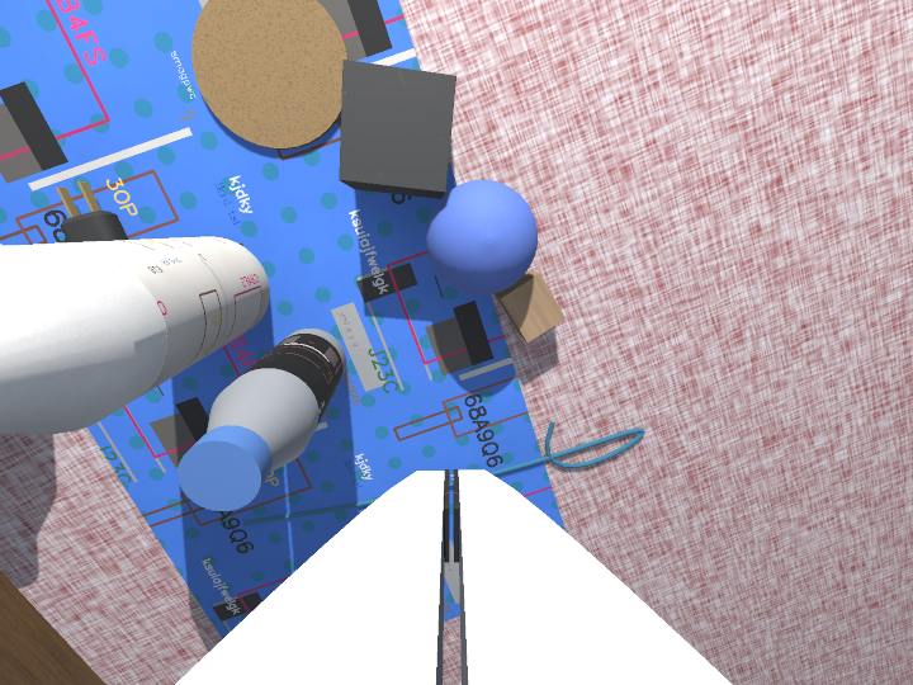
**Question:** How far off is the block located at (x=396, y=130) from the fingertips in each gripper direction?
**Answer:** 2.8 cm to the left / 10.9 cm up / 15.0 cm forward

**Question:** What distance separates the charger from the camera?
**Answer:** 25.1 cm

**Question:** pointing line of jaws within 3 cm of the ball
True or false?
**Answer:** false

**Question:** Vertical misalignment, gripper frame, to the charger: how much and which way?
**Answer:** 6.4 cm up

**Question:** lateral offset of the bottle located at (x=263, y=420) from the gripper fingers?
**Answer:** 7.9 cm to the left

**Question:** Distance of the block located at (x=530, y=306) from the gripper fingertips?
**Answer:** 19.3 cm

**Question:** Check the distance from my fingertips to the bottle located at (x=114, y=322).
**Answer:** 12.9 cm

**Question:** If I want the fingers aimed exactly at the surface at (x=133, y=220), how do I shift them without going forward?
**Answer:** 19.9 cm to the left / 6.6 cm up

